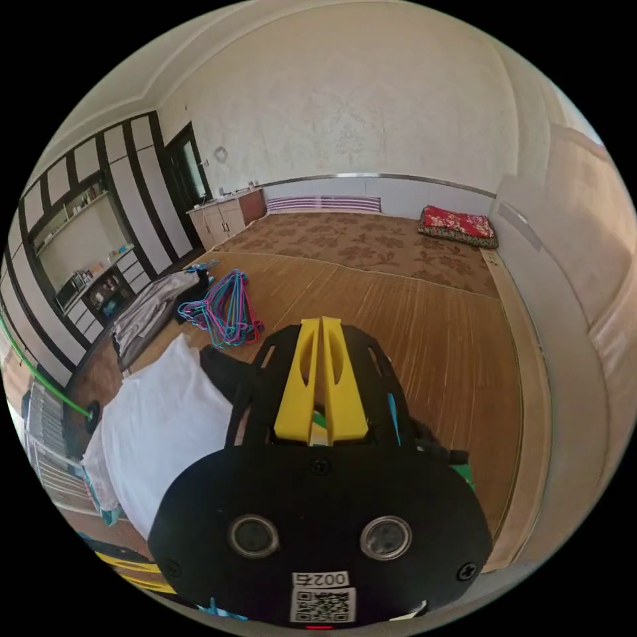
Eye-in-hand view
In this image, the spot at (327, 282) is behind the spot at (196, 429) by roughly seventy-six centimetres.
Going straight from the spot at (196, 310) to the spot at (241, 215) covers one hundred seventy-three centimetres.
Along the optical axis, the spot at (290, 223) is offset behind the spot at (476, 408) by one hundred thirty-one centimetres.
As far as I can tell, the spot at (241, 215) is one hundred eighty-nine centimetres from the camera.
distance from the spot at (196, 429) to the spot at (290, 223) is roughly one hundred ninety-one centimetres
